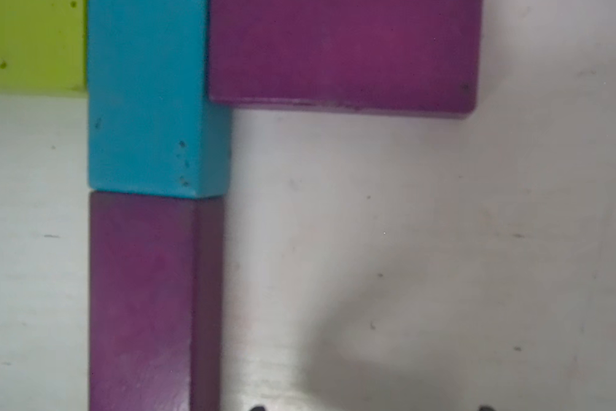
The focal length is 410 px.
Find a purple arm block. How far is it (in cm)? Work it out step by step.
Pixel: (344, 32)
Endpoints: (207, 31), (481, 39)
Apparent size = sqrt((481 - 207)**2 + (39 - 31)**2) = 274 px
Actual size ~ 5.9 cm
Depth = focal length * actual size / apparent size = 410 * 5.9 / 274 = 8.8 cm
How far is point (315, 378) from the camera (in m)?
0.109
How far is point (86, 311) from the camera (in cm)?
11.7
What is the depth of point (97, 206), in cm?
10.0
